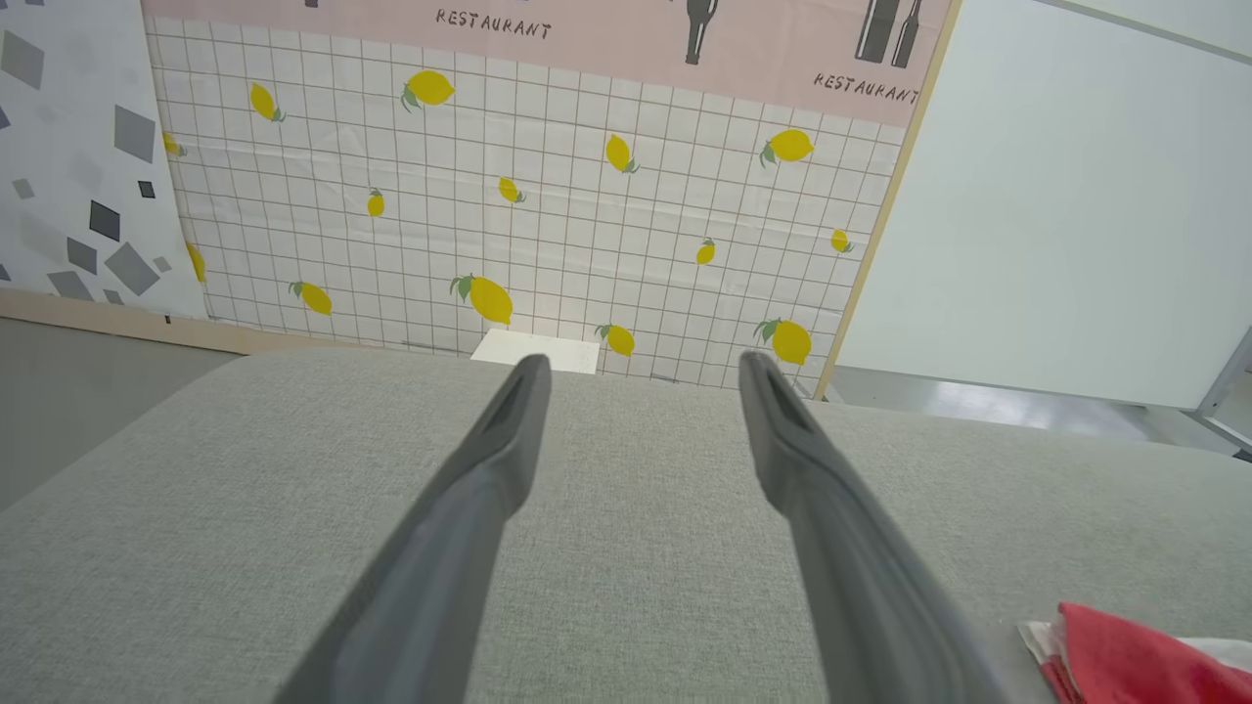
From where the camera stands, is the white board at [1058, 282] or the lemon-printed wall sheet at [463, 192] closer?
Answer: lemon-printed wall sheet
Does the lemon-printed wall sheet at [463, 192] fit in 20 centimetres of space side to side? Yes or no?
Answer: No
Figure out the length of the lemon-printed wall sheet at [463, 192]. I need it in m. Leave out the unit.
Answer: 1.235
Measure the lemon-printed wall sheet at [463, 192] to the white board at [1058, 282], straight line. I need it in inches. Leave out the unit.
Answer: 51.4
